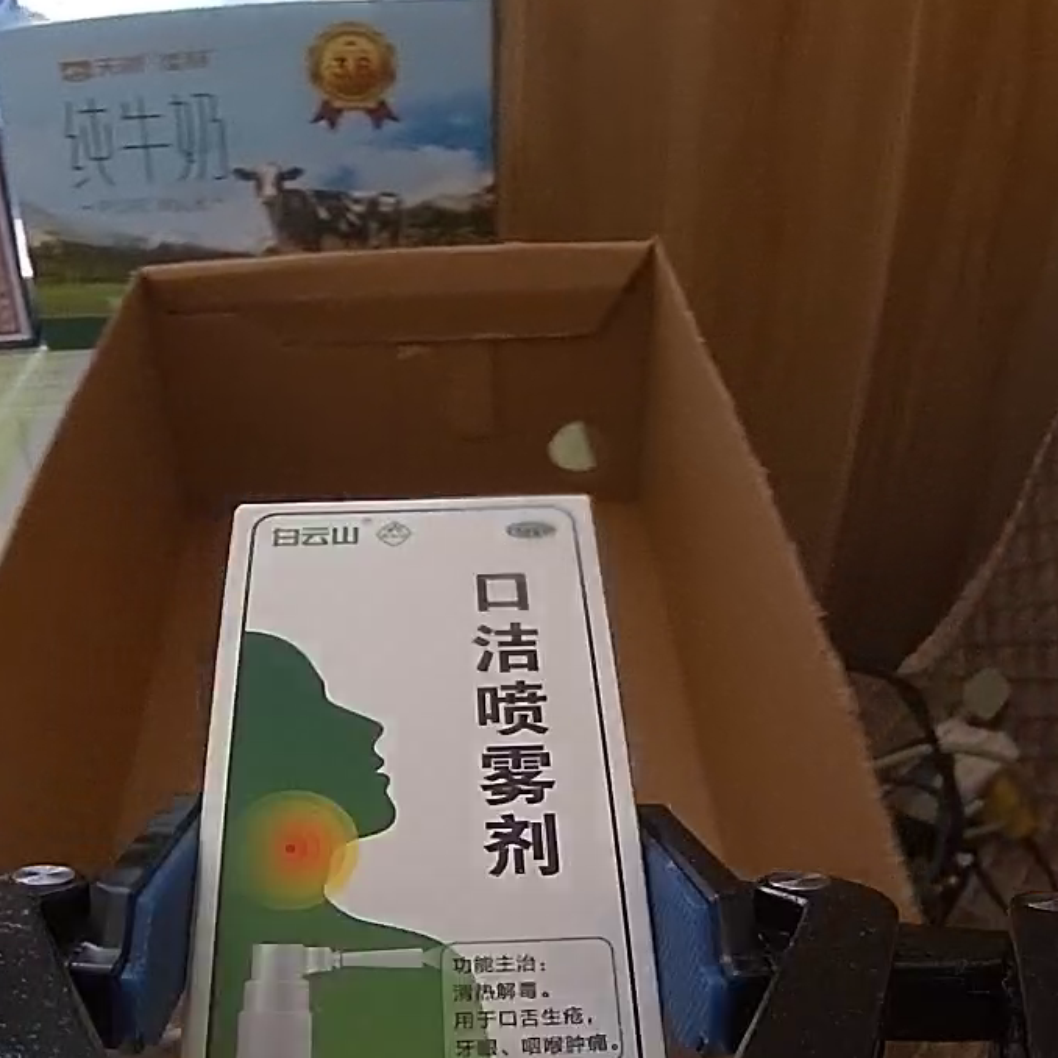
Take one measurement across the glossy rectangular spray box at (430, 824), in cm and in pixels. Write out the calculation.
True span ≈ 4.9 cm
Edge pixels: (203, 817), (637, 831)
Span in pixels = sqrt((637 - 203)^2 + (831 - 817)^2) = 434 px
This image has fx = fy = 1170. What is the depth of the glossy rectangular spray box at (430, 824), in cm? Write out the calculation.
Depth = focal length * true span / span in pixels = 1170 * 4.9 / 434 = 13.2 cm
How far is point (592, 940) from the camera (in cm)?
11.7
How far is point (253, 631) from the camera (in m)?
0.147
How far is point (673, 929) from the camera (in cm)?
11.0
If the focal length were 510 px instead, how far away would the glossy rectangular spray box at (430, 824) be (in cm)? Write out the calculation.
Depth = focal length * true span / span in pixels = 510 * 4.9 / 434 = 5.8 cm
